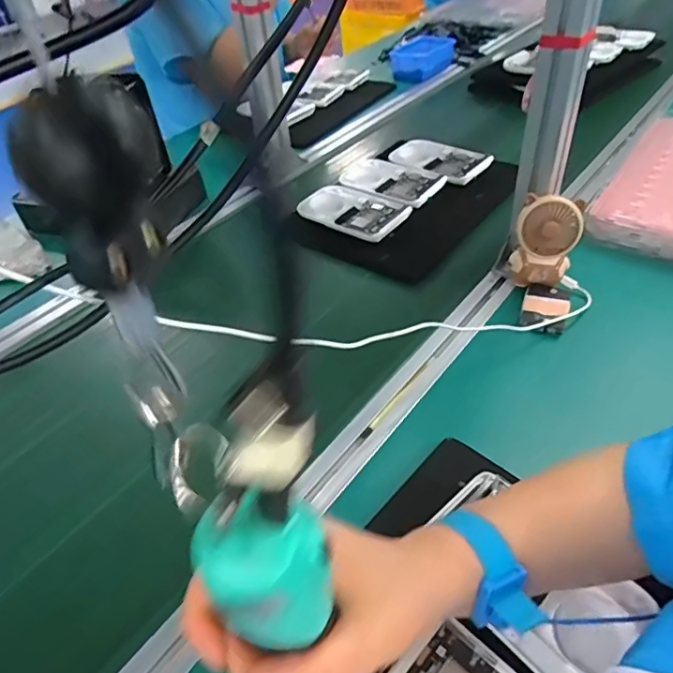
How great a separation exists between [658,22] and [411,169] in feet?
5.19

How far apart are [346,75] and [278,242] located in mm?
640

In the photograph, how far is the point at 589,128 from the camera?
1107 mm

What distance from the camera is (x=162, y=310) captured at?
67.1 cm

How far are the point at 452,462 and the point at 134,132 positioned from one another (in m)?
0.59

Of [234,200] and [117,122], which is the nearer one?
[117,122]

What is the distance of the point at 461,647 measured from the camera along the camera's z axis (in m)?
0.35

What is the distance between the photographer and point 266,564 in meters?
0.17

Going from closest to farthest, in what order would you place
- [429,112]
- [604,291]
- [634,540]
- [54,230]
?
[634,540], [604,291], [54,230], [429,112]

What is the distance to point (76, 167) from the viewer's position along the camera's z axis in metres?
0.74

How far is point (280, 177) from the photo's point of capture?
0.87m

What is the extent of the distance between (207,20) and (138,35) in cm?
13.3

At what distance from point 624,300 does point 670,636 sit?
433 mm

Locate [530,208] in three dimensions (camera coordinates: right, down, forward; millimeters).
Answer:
(214, -141, 586)

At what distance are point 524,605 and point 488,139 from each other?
1.10 meters

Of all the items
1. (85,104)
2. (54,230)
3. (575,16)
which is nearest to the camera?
(575,16)

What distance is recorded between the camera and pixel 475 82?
41.80 inches

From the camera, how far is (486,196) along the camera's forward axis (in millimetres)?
770

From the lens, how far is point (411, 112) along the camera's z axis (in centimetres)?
119.6

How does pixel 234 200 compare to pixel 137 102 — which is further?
pixel 234 200

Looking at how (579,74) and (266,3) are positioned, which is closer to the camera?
(579,74)

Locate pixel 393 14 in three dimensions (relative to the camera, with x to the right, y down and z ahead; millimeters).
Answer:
(259, -1472, 2427)

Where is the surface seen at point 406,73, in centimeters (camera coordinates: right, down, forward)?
(14.8, -55.8, 112.8)
